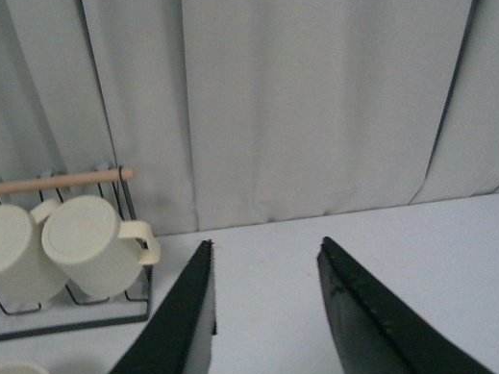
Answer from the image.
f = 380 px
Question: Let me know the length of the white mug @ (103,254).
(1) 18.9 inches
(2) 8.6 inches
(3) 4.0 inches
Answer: 3

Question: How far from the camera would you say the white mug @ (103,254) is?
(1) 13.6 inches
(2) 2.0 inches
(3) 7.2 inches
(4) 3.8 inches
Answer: 1

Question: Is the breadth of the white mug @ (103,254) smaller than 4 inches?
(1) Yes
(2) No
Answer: 1

